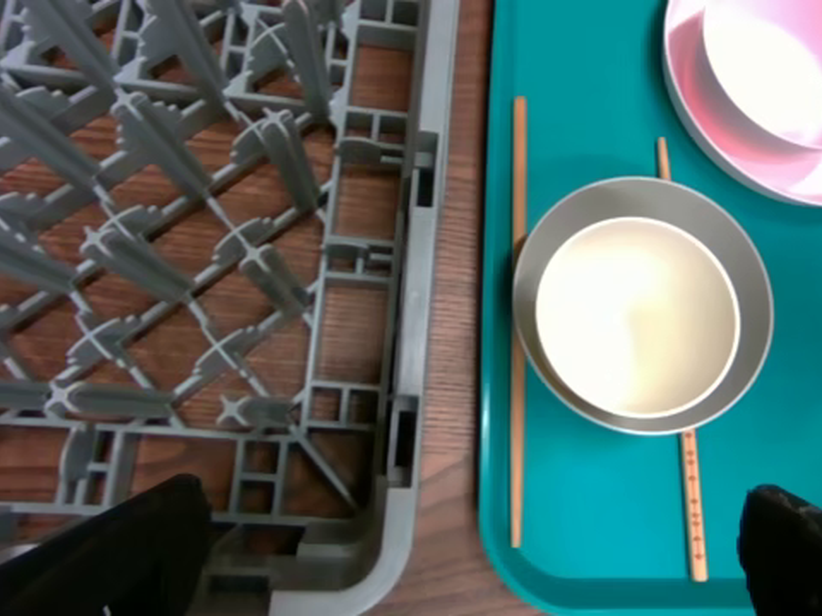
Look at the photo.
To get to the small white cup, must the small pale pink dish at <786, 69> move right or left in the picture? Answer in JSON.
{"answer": "left"}
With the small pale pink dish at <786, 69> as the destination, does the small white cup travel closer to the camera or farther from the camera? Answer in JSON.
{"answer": "farther"}
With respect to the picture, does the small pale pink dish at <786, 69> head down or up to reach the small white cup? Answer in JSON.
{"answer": "down"}
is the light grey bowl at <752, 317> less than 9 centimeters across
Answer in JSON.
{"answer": false}
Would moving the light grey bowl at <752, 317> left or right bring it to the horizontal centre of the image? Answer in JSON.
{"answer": "left"}
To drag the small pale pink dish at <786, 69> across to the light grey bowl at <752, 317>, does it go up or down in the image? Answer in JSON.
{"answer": "down"}
